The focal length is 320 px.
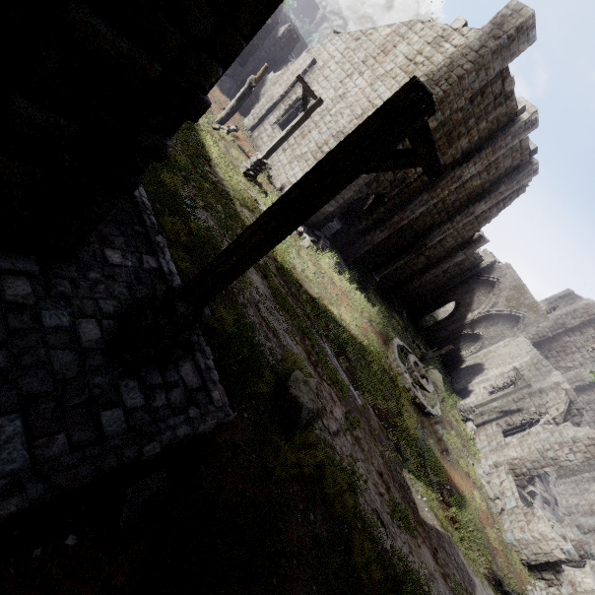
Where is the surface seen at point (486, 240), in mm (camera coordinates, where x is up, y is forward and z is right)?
(4446, 24556, 14800)

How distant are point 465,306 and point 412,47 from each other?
22663 mm

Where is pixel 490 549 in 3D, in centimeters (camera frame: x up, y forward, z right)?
(-951, 1194, 728)

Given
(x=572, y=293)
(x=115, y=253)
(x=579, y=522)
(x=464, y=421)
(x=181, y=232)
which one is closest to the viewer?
(x=115, y=253)

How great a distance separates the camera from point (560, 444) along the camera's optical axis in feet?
53.0

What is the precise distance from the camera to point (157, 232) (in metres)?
6.35

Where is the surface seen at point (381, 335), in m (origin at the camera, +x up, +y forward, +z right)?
(-2.10, 17.45, 4.67)

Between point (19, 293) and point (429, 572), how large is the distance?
1069 cm

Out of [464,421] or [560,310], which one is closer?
[464,421]

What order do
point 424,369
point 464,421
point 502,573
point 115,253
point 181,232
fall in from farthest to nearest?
1. point 464,421
2. point 424,369
3. point 502,573
4. point 181,232
5. point 115,253

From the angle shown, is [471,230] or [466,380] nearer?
[471,230]

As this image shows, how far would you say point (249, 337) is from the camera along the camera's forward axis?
820 cm

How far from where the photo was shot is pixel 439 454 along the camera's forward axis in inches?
531

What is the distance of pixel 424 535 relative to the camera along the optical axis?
8.95 metres

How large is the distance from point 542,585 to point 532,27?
22.7 metres

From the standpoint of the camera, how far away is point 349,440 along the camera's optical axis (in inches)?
347

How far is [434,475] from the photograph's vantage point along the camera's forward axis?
39.2 feet

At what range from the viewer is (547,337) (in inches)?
1117

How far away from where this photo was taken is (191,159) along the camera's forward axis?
11669mm

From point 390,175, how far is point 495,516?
16.8m

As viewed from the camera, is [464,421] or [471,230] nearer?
[464,421]

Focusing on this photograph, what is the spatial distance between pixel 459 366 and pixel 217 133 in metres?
29.7

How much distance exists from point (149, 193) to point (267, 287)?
430 centimetres
